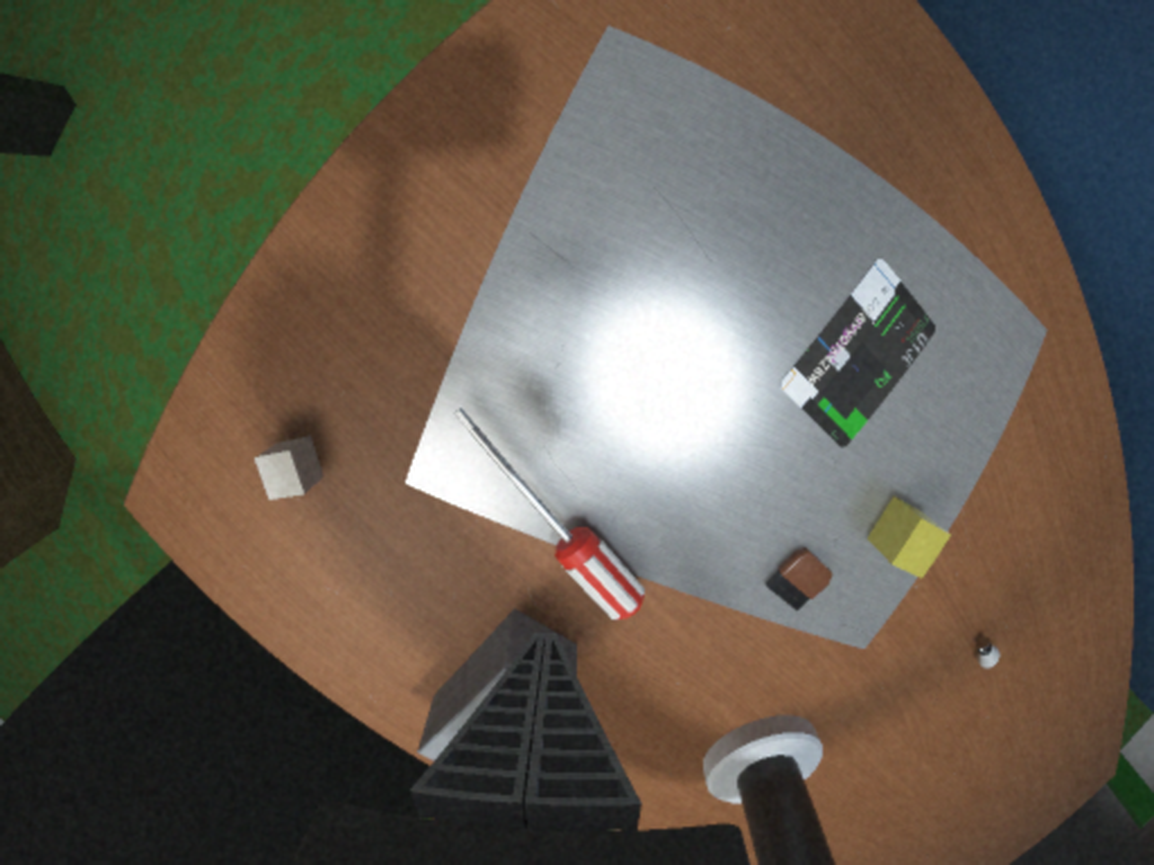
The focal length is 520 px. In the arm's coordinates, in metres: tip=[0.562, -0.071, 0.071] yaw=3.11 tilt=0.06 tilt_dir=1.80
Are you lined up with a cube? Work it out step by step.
Cube: pixel (289, 467)
Spot straight below the gripper: (557, 498)
Gap right in the picture ≈ -0.130 m
Gap up in the picture ≈ 0.024 m
Picture right, in the arm's axes = (cos(yaw), sin(yaw)) = (cos(3.11), sin(3.11)) = (-1.000, 0.032)
Picture up, in the arm's axes = (-sin(yaw), cos(yaw)) = (-0.032, -1.000)
Move = gap right × picture right + gap up × picture up = -0.130 × (-1.000, 0.032) + 0.024 × (-0.032, -1.000) = (0.129, -0.028) m
New position = tip + move = (0.562, -0.071) + (0.129, -0.028) = (0.691, -0.099) m
Length of the move = √(0.129² + (-0.028)²) = 0.132 m
Lined up (within 0.02 m)? 0.132 ≥ 0.02, so no
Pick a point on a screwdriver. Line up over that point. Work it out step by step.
Screwdriver: pixel (575, 546)
Spot straight below the gripper: (557, 498)
Gap right in the picture ≈ 0.008 m
Gap up in the picture ≈ -0.015 m
Picture right, in the arm's axes = (cos(yaw), sin(yaw)) = (cos(3.11), sin(3.11)) = (-1.000, 0.032)
Picture up, in the arm's axes = (-sin(yaw), cos(yaw)) = (-0.032, -1.000)
Move = gap right × picture right + gap up × picture up = 0.008 × (-1.000, 0.032) + (-0.015) × (-0.032, -1.000) = (-0.008, 0.015) m
New position = tip + move = (0.562, -0.071) + (-0.008, 0.015) = (0.554, -0.056) m
Length of the move = √((-0.008)² + 0.015²) = 0.017 m
Lined up already (within 0.02 m)? 0.017 < 0.02, so yes
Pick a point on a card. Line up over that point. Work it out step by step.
Card: pixel (859, 354)
Spot straight below the gripper: (557, 498)
Gap right in the picture ≈ 0.151 m
Gap up in the picture ≈ 0.076 m
Picture right, in the arm's axes = (cos(yaw), sin(yaw)) = (cos(3.11), sin(3.11)) = (-1.000, 0.032)
Picture up, in the arm's axes = (-sin(yaw), cos(yaw)) = (-0.032, -1.000)
Move = gap right × picture right + gap up × picture up = 0.151 × (-1.000, 0.032) + 0.076 × (-0.032, -1.000) = (-0.153, -0.071) m
New position = tip + move = (0.562, -0.071) + (-0.153, -0.071) = (0.409, -0.142) m
Length of the move = √((-0.153)² + (-0.071)²) = 0.169 m
Lined up already (within 0.02 m)? 0.169 ≥ 0.02, so no
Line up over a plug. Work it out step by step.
Plug: pixel (799, 577)
Spot straight below the gripper: (557, 498)
Gap right in the picture ≈ 0.133 m
Gap up in the picture ≈ -0.048 m
Picture right, in the arm's axes = (cos(yaw), sin(yaw)) = (cos(3.11), sin(3.11)) = (-1.000, 0.032)
Picture up, in the arm's axes = (-sin(yaw), cos(yaw)) = (-0.032, -1.000)
Move = gap right × picture right + gap up × picture up = 0.133 × (-1.000, 0.032) + (-0.048) × (-0.032, -1.000) = (-0.131, 0.052) m
New position = tip + move = (0.562, -0.071) + (-0.131, 0.052) = (0.431, -0.019) m
Length of the move = √((-0.131)² + 0.052²) = 0.141 m
Lined up already (within 0.02 m)? 0.141 ≥ 0.02, so no
